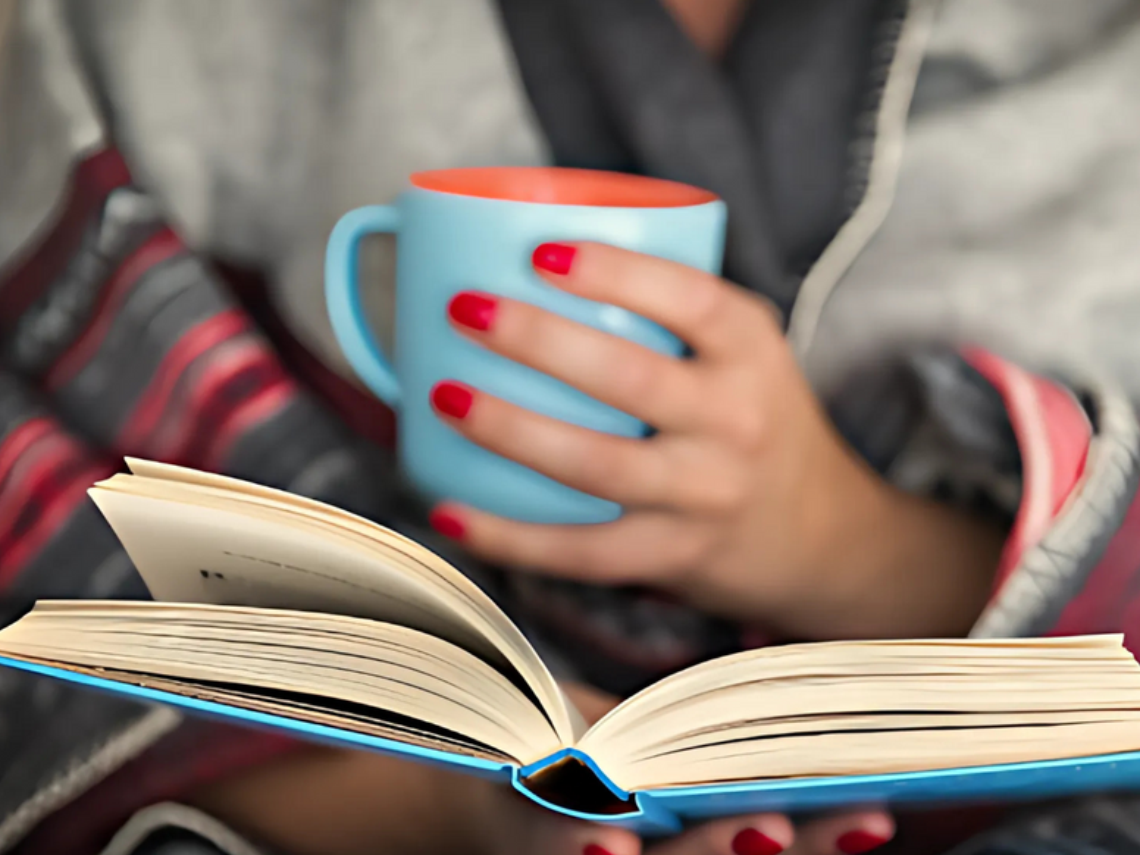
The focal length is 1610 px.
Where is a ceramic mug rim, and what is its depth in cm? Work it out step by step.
Position in the image: (561, 185)
Edges: (409, 177), (717, 199)
Apparent size = sqrt((717 - 409)^2 + (199 - 177)^2) = 309 px
Physical size ≈ 9.5 cm
Distance from the camera = focal length * physical size / apparent size = 1610 * 9.5 / 309 = 49.5 cm
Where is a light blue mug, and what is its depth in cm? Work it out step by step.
Position in the image: (498, 262)
Edges: (400, 459), (610, 174)
Apparent size = sqrt((610 - 400)^2 + (459 - 174)^2) = 354 px
Physical size ≈ 9.6 cm
Distance from the camera = focal length * physical size / apparent size = 1610 * 9.6 / 354 = 43.7 cm
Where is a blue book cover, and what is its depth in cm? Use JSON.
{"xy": [714, 798], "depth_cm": 32.7}
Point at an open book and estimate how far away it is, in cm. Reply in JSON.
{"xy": [506, 717], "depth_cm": 33.3}
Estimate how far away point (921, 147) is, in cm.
56.2
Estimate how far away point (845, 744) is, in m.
0.328
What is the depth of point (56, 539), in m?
0.466
